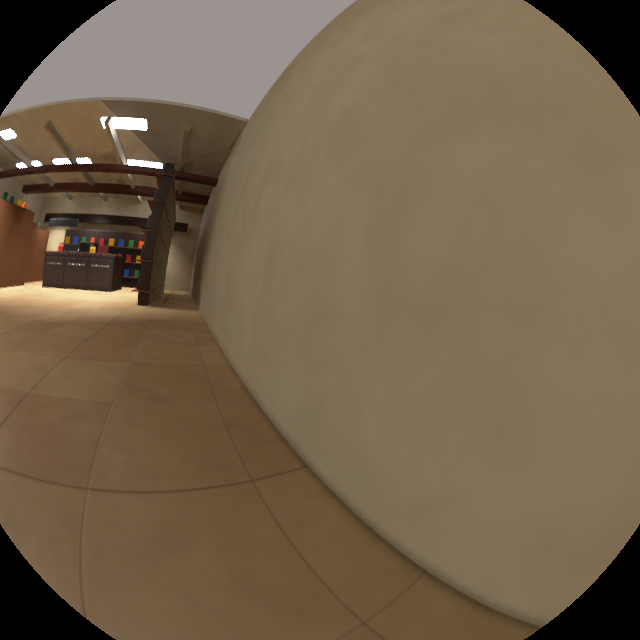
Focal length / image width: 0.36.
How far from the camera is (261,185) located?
1.27 meters

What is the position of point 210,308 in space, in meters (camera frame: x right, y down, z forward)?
(-1.263, -0.133, 2.431)

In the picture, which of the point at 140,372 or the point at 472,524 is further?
the point at 140,372

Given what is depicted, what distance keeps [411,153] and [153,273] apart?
4377 millimetres

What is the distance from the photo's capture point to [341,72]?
627 mm

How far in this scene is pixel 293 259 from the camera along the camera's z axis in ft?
2.64

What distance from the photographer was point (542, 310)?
0.696 ft

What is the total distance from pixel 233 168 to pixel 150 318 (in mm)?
2325

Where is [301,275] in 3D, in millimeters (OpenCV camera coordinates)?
(-62, -148, 749)

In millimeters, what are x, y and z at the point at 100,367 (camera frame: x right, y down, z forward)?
(-1256, 272, 859)

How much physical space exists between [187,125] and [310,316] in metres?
4.53

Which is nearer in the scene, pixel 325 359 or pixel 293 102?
pixel 325 359

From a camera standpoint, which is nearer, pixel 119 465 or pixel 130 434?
pixel 119 465

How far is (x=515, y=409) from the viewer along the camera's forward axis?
0.758 ft

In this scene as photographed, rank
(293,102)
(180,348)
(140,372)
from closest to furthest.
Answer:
(140,372) < (293,102) < (180,348)

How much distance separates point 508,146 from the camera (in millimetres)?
217

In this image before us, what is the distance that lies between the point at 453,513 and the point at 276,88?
3392 millimetres

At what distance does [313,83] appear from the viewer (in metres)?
0.85

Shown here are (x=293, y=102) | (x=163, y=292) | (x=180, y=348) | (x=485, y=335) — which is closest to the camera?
(x=485, y=335)

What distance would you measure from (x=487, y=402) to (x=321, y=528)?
0.48m

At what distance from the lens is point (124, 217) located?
18.365ft

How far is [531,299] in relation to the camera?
0.745 ft

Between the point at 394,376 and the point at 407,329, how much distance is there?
0.319 feet
